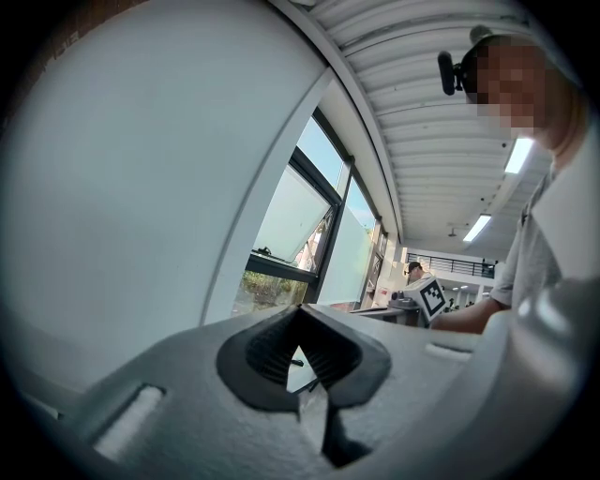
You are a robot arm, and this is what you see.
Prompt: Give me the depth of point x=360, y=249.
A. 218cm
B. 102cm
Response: A

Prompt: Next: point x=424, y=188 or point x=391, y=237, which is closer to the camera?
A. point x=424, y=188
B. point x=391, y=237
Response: A

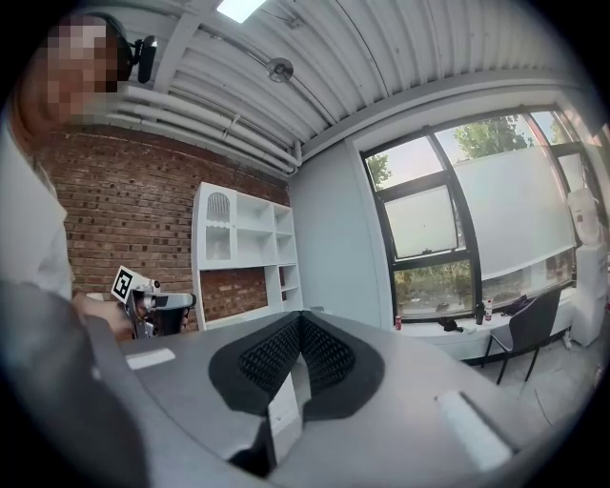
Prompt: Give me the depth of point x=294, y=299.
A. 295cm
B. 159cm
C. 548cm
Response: B

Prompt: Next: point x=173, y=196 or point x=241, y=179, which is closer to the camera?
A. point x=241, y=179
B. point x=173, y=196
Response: B

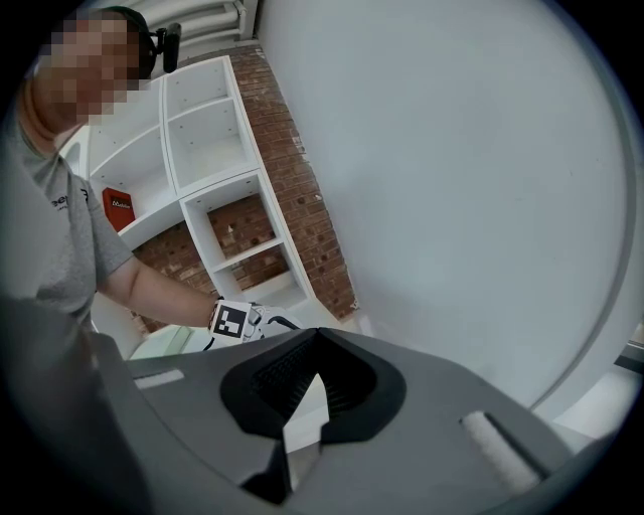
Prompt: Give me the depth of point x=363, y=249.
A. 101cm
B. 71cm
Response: B

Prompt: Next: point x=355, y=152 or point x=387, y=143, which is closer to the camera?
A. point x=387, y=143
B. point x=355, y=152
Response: A

